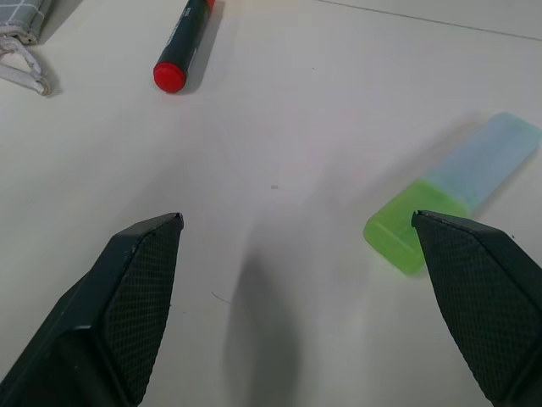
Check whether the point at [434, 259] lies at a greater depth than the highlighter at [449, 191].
nope
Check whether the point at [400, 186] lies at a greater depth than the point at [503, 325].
yep
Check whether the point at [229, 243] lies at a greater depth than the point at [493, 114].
nope
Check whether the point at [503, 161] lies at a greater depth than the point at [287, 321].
yep
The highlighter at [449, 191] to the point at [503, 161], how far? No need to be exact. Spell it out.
four centimetres
